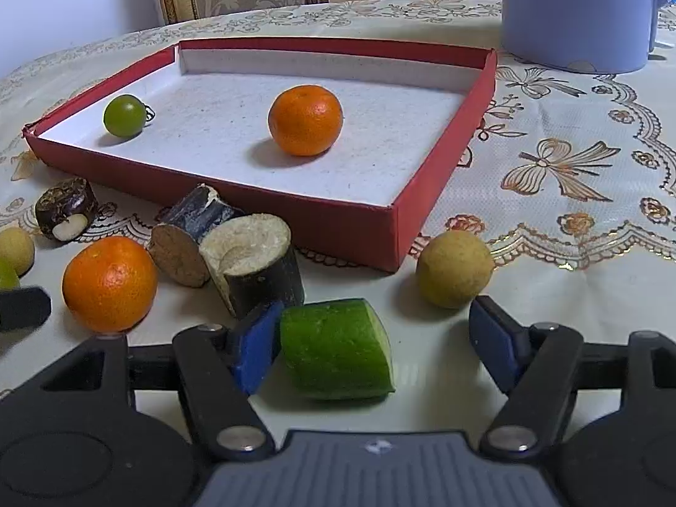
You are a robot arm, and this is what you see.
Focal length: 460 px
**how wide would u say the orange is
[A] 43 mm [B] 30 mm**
A

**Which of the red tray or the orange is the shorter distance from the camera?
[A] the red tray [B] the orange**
A

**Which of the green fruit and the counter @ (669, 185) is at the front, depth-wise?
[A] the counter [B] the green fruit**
A

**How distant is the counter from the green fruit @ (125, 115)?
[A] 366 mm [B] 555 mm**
A

